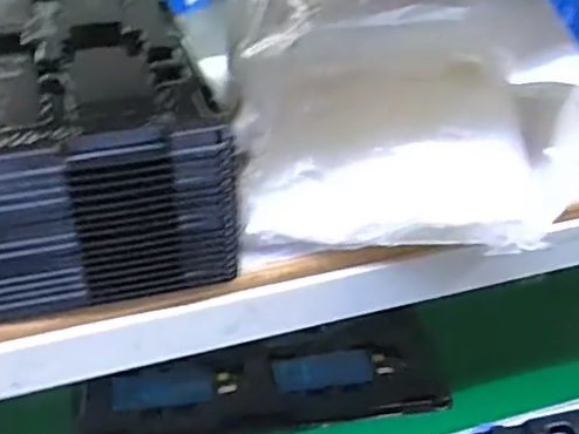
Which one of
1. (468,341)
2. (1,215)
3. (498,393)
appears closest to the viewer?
(1,215)

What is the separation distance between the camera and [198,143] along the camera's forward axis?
0.358 metres

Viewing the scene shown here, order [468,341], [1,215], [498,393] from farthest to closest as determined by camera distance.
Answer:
[468,341]
[498,393]
[1,215]

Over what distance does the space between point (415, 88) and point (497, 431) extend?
258mm

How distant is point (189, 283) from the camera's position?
402mm

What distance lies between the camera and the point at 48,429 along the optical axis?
579 millimetres

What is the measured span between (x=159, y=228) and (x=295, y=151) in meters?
0.106

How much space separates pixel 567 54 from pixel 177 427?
0.411 meters

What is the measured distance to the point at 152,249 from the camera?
1.256 ft

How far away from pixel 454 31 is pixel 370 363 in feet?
1.112

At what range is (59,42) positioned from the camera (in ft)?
1.444

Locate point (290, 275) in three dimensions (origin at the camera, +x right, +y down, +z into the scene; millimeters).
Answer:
(-1, 36, 429)

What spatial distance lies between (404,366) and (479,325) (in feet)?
1.101

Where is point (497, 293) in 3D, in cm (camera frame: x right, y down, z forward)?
(27.8, 10.6, 98.1)

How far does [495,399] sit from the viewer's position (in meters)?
0.641

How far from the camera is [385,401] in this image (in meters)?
0.631

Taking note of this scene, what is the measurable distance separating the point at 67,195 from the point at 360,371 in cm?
38.4

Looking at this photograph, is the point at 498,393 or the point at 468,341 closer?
the point at 498,393

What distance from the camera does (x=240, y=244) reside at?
41.9cm

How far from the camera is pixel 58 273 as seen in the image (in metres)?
0.374

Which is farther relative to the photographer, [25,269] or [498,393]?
[498,393]

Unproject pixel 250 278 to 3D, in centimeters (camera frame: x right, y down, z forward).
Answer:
(-2.4, 3.7, 42.3)
